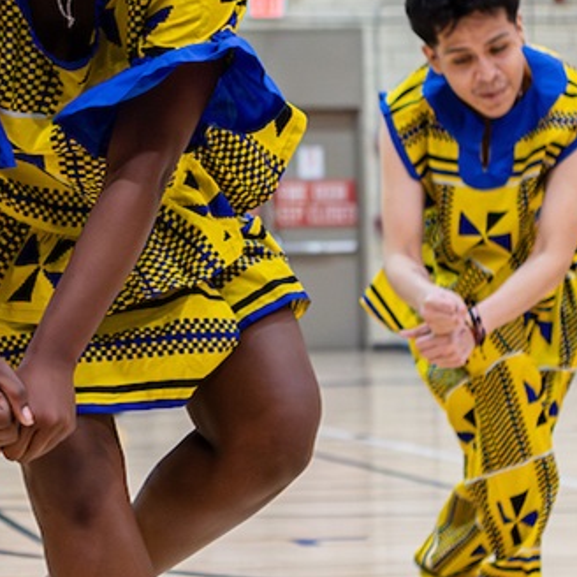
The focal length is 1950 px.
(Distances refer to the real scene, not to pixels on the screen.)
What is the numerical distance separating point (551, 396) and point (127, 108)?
6.76 feet

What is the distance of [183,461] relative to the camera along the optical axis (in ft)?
8.75

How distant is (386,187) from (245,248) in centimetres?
146

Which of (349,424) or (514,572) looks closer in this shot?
(514,572)

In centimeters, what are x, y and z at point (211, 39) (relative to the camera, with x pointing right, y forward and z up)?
(-9, 233, 30)

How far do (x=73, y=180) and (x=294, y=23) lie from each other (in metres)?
14.0

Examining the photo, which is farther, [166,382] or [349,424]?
[349,424]

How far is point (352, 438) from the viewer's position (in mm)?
8916

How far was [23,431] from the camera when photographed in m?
2.06

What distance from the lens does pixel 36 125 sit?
243cm

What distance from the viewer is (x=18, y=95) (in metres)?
2.43

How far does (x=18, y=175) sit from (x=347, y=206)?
1398cm

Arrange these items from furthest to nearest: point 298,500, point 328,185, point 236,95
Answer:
1. point 328,185
2. point 298,500
3. point 236,95

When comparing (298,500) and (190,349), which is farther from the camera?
(298,500)

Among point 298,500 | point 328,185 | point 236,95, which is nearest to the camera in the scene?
point 236,95

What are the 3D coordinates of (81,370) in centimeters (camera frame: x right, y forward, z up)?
(-26, 247, -10)

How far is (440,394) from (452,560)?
1.30 feet

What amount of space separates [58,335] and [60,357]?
3cm

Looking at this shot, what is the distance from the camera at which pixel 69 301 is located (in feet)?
7.18

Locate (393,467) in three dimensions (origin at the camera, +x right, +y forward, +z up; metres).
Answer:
(0.40, 7.64, -0.69)

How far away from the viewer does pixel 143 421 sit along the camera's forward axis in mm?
10117

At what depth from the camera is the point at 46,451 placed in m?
2.16

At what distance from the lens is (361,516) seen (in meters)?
6.07
